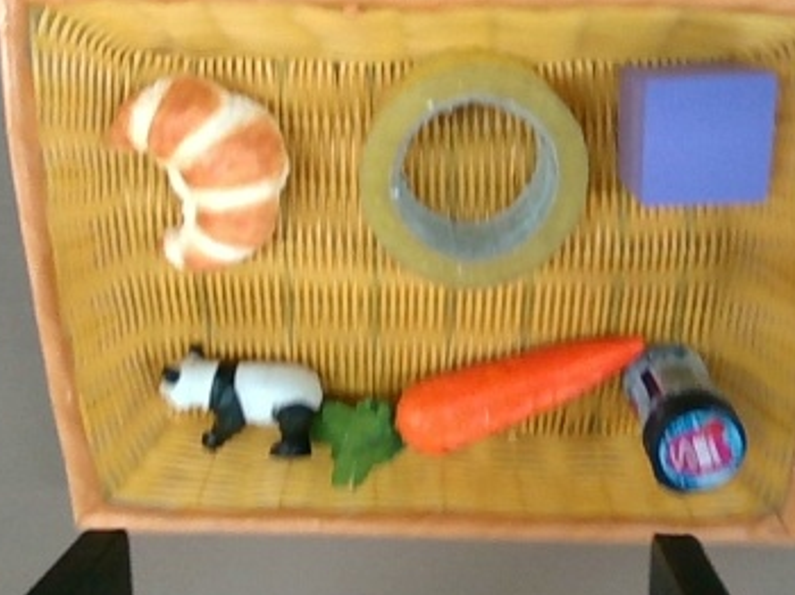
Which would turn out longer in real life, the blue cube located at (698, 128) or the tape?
the tape
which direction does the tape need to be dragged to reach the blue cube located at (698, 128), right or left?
right
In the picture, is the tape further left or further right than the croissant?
right
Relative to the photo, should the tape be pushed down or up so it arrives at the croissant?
up
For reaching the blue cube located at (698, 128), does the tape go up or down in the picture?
up
